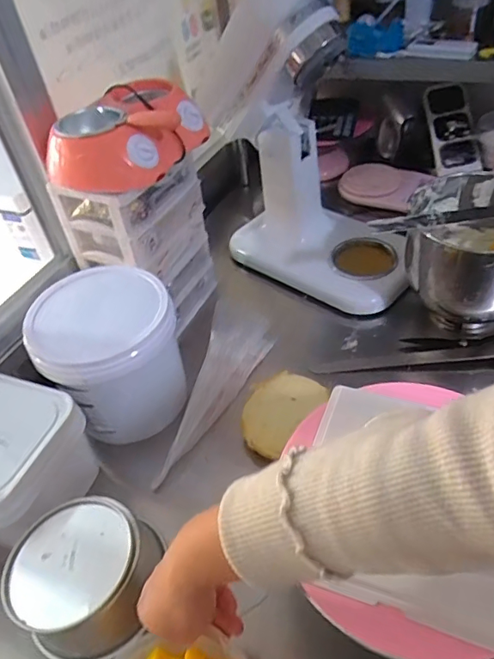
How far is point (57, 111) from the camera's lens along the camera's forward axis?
0.77 metres

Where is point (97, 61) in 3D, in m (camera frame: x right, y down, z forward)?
(-0.251, -0.451, 0.845)

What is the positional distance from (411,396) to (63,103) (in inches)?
26.51

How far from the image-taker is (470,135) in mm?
1088

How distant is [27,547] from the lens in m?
0.56

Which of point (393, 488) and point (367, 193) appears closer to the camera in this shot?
point (393, 488)

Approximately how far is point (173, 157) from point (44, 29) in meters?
0.27

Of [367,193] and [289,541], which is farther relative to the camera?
[367,193]

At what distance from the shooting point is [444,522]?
29.9cm

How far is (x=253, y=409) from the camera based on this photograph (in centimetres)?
72.6

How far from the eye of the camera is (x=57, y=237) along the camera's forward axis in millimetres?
867

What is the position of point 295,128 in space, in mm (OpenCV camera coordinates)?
(86, -352, 871)

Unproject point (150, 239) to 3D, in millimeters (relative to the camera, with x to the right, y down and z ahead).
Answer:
(-147, -139, 778)

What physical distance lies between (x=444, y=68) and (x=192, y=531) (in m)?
0.89

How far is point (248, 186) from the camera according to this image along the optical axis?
126.7 cm

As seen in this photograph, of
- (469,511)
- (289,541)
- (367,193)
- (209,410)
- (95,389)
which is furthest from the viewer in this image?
(367,193)

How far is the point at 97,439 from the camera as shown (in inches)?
30.55

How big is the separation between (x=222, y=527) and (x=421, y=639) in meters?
0.21

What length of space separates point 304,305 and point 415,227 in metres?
0.29

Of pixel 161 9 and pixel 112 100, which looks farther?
pixel 161 9

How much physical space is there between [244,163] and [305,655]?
3.293ft

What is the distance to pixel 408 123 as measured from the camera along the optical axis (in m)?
1.09

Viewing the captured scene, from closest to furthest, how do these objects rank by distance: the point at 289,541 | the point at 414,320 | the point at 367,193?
the point at 289,541 < the point at 414,320 < the point at 367,193
